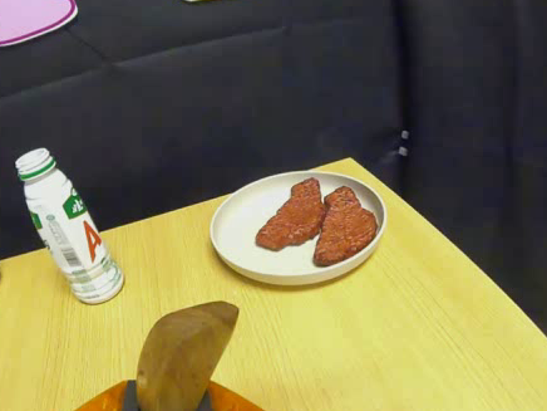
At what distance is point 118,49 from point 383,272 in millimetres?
503

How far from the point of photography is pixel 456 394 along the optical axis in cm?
25.6

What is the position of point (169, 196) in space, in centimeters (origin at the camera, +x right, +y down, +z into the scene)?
(-18.0, -1.8, 68.5)

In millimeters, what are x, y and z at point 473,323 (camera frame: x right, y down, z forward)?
(186, 114, 313)

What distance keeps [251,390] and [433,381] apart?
0.487 ft

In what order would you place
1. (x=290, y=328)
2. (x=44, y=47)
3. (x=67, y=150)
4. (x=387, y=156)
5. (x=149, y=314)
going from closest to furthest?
1. (x=290, y=328)
2. (x=149, y=314)
3. (x=44, y=47)
4. (x=67, y=150)
5. (x=387, y=156)

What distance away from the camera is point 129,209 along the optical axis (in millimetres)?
664

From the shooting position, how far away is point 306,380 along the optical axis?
0.976 ft

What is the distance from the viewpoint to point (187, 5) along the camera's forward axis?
1.792 ft

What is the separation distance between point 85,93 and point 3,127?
14.7 centimetres

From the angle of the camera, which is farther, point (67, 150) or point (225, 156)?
point (225, 156)

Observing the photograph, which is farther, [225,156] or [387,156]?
[387,156]

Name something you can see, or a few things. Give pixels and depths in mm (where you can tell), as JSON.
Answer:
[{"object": "brown wooden spoon", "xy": [181, 373]}, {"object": "table", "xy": [438, 373], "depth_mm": 277}]

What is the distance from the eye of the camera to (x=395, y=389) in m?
0.274

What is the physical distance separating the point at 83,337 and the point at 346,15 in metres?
0.716

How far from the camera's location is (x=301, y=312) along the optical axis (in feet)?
1.206

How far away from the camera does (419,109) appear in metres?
0.752

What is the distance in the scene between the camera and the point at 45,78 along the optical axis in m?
0.505
